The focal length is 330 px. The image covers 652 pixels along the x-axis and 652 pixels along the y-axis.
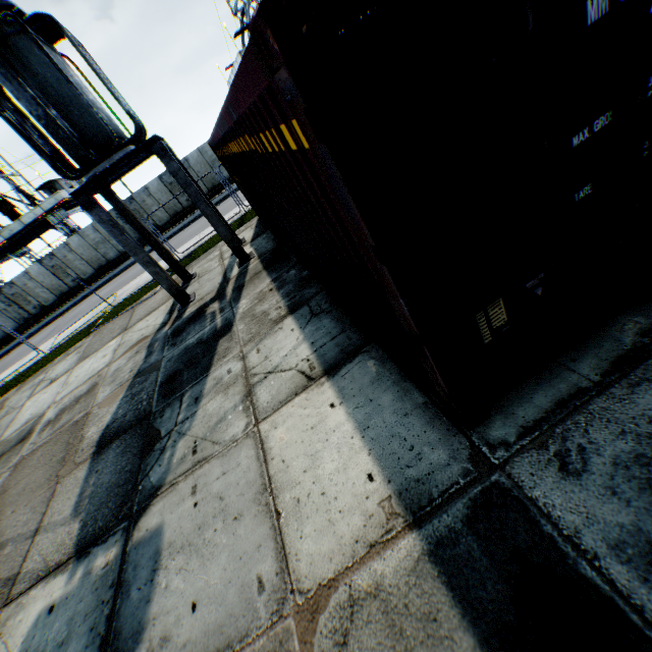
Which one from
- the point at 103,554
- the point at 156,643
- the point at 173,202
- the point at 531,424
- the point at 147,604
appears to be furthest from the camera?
the point at 173,202

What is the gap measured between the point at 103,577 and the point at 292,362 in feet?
10.8

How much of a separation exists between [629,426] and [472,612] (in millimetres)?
1633

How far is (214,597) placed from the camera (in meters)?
2.89

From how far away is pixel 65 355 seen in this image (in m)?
12.9

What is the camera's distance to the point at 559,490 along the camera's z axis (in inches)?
87.0

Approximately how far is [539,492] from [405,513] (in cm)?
97

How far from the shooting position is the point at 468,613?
2.01 m

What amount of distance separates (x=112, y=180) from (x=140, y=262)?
301cm

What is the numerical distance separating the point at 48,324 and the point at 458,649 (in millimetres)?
30546

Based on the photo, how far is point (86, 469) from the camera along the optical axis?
5.66m

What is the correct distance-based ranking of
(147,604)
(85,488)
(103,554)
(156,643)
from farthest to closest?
(85,488)
(103,554)
(147,604)
(156,643)

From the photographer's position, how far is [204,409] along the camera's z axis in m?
5.13

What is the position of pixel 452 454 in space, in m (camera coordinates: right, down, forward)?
(1.06, 1.08, 2.73)

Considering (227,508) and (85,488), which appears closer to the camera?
(227,508)

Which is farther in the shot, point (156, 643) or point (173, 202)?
point (173, 202)

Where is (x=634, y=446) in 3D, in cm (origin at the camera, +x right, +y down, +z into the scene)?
(206, 81, 218)

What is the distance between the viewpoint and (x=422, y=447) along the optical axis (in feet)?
9.53

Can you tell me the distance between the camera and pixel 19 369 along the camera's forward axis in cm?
1499

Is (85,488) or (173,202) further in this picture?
(173,202)

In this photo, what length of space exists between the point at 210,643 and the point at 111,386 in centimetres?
684

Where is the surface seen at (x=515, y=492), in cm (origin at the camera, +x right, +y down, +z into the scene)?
(135, 119, 232)

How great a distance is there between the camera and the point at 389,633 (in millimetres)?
2129
